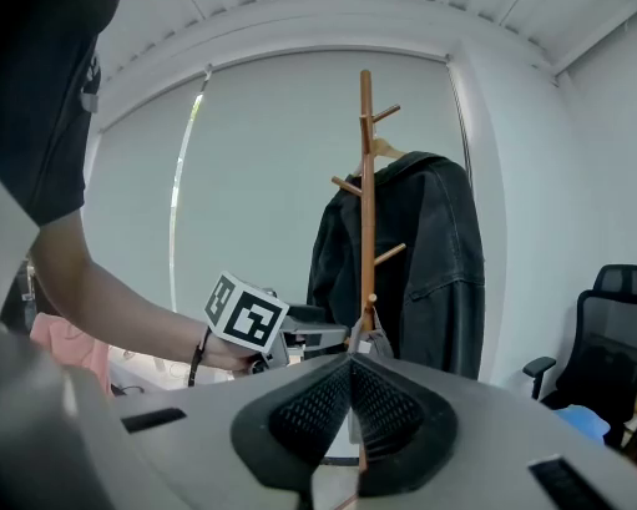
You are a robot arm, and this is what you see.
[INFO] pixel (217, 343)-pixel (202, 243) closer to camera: pixel (217, 343)
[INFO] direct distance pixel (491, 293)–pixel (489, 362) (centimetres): 37
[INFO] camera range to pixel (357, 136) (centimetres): 99
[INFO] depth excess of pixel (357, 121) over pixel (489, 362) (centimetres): 35
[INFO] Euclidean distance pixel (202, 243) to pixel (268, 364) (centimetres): 114
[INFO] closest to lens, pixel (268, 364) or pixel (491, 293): pixel (268, 364)
